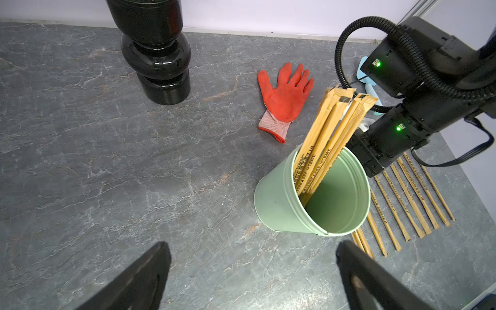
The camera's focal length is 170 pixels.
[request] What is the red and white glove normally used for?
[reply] It is normally worn to protect the hand and improve grip while working.
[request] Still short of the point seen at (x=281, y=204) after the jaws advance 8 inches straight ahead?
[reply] No.
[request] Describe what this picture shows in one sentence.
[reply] A black robot gripper holds several yellowish sticks in a pale green bucket on a grey surface, with more sticks laid out beside it, a red glove nearby and a glossy black object at the top.
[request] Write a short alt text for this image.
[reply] Robot gripper handling a bunch of yellowish sticks at a pale green bucket on a grey surface.
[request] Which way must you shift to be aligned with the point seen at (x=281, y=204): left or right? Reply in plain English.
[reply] I'd say right.
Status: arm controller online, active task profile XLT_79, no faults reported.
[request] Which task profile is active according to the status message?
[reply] The active task profile is XLT_79.
